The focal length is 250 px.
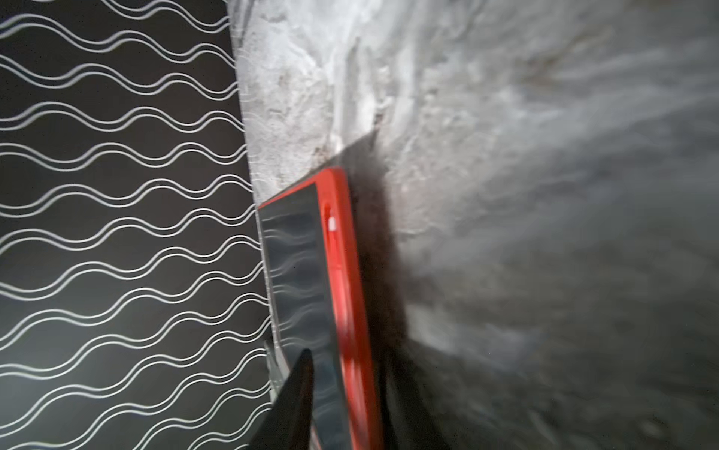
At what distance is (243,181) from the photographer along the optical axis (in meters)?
0.364

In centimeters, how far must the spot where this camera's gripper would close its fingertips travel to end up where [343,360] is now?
1.2

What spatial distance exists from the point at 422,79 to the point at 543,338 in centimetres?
6.2

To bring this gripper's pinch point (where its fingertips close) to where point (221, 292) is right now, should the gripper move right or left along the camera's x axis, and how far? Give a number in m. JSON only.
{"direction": "left", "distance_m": 0.182}

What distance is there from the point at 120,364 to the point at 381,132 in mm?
413

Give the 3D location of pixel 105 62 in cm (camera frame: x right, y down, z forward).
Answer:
(-28.5, -17.2, 29.2)

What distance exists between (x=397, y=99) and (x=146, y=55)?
1.265 feet

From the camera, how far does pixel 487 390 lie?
0.203ft

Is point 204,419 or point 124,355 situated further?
point 204,419

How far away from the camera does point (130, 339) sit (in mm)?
310

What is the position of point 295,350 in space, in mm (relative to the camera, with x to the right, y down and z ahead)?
(-42, 92, 192)

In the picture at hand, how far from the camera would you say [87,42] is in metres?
0.284

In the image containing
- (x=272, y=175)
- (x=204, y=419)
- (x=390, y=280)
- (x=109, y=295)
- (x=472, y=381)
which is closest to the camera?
(x=472, y=381)

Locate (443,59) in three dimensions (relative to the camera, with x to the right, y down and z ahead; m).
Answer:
(0.023, -0.037, 0.061)

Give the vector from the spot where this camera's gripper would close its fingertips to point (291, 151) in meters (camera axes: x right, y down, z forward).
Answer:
(-0.039, -0.094, 0.072)

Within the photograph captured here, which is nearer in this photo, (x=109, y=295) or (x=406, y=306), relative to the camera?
(x=406, y=306)

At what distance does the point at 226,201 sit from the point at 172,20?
22.2 centimetres

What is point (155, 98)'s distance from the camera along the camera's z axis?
1.031 feet

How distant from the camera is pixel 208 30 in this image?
0.339m

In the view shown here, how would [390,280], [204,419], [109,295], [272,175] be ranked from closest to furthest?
[390,280], [272,175], [109,295], [204,419]

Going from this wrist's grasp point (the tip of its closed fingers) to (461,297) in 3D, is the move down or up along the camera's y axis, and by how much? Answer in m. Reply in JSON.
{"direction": "up", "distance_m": 0.032}

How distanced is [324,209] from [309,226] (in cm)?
3.5

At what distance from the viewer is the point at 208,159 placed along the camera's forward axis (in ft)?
1.124

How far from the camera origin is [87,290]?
291 millimetres

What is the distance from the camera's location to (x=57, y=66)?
0.274 metres

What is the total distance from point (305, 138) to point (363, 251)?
0.075 metres

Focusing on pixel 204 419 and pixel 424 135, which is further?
pixel 204 419
